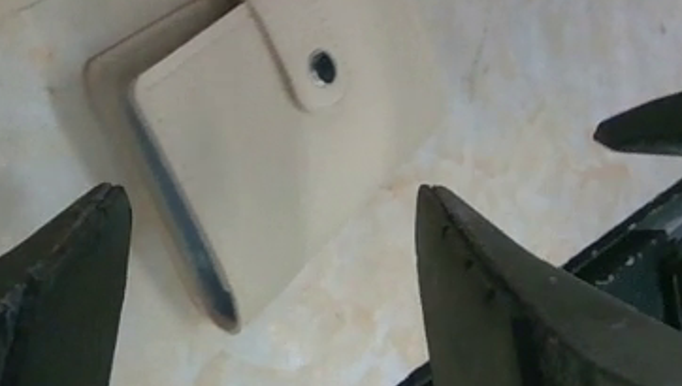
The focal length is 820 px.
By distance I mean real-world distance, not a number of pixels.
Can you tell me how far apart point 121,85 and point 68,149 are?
0.81 inches

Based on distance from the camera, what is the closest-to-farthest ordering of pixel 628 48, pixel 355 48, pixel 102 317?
pixel 102 317, pixel 355 48, pixel 628 48

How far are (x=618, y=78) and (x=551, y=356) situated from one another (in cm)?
36.6

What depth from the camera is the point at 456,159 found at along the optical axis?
309mm

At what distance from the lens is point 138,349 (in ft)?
0.670

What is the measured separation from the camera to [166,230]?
0.684 feet

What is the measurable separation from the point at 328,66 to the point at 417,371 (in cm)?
12.1

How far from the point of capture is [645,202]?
0.444 metres

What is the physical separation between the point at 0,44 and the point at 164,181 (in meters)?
0.048

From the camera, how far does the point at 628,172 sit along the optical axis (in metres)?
0.426

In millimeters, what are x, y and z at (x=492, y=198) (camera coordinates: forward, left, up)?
(330, -59, -1)

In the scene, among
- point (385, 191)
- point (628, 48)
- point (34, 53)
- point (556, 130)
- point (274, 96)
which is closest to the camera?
point (34, 53)

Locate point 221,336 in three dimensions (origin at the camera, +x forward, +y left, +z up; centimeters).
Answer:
(22.5, 3.3, -3.8)

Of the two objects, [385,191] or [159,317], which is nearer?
[159,317]

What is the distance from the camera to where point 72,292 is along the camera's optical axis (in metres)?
0.105

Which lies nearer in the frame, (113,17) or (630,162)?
(113,17)

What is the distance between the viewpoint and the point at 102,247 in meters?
0.123

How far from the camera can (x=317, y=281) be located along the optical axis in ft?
0.831

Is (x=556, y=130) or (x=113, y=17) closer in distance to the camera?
(x=113, y=17)

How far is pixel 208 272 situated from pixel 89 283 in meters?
0.091

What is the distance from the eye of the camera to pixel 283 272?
0.711 ft

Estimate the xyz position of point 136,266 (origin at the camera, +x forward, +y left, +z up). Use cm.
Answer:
(20.2, 5.1, -1.8)

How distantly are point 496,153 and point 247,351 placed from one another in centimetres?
14.5
